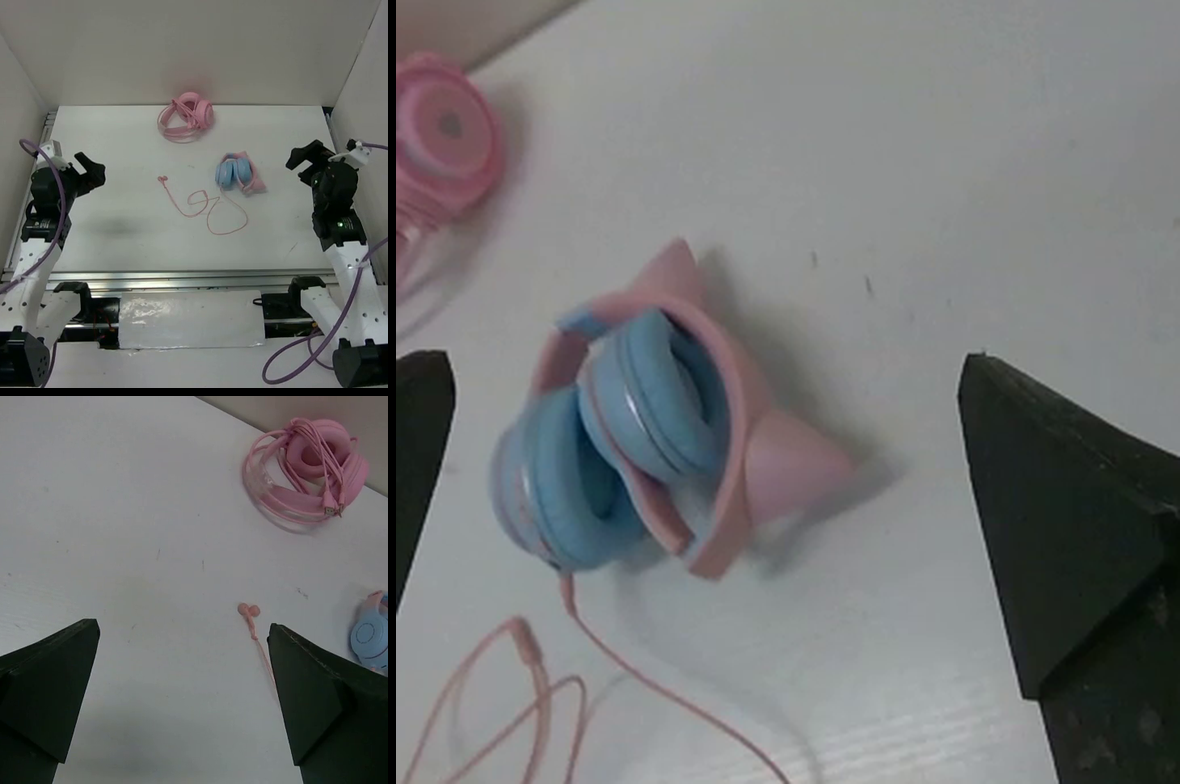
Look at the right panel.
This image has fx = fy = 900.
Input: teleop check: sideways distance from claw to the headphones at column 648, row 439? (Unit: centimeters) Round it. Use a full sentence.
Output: Measured sideways from the fingers, the position of the headphones at column 648, row 439 is 3 cm to the left.
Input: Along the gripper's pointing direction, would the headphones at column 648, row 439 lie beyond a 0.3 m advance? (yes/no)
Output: No.
